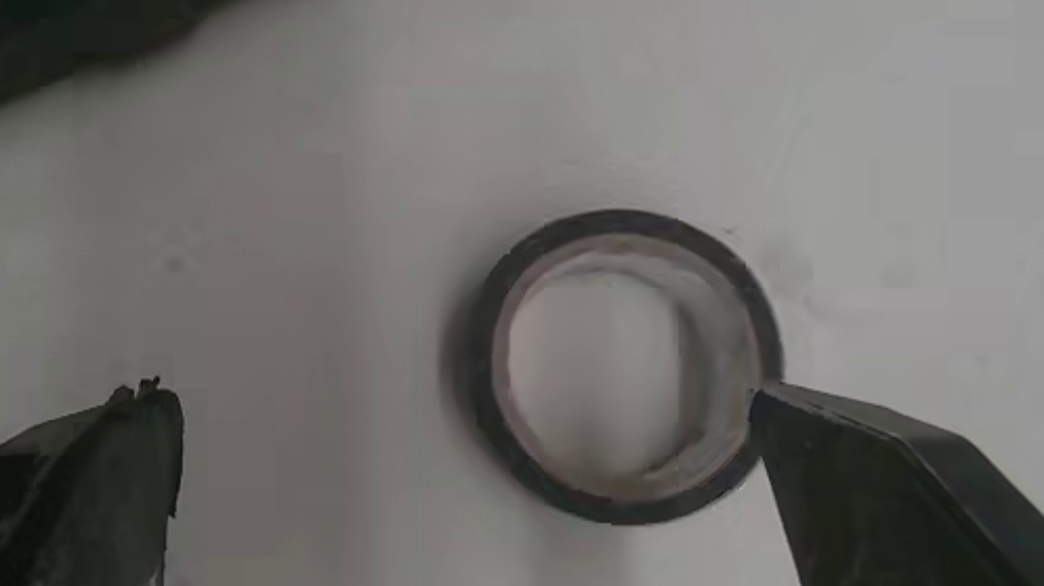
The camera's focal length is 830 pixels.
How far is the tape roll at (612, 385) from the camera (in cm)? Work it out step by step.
Real size ≈ 4.9 cm
Opposite edges: (575, 512), (663, 217)
Size in the image = √((663 − 575)² + (512 − 217)²) = 308 px
Depth = focal length × real size ÷ size in the image = 830 × 4.9 ÷ 308 = 13.2 cm
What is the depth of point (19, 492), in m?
0.066
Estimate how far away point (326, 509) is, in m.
0.134
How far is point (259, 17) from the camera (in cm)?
15.0
